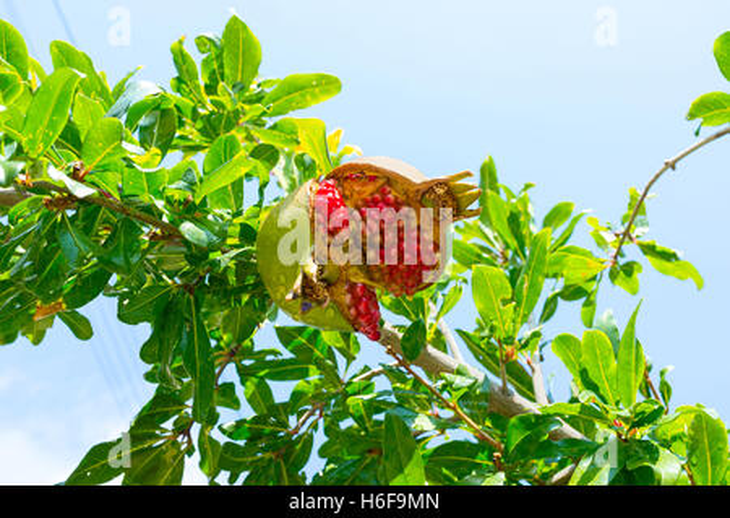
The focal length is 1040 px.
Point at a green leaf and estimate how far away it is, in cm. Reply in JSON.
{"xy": [198, 361], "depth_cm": 49.6}
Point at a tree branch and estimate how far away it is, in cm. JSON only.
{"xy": [497, 397], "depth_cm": 50.7}
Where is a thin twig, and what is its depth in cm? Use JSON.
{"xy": [446, 403], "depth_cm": 48.0}
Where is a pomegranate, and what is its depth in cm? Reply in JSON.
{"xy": [359, 241], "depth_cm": 42.6}
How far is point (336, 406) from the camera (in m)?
0.53
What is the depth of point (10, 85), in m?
0.45
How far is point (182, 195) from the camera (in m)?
0.47
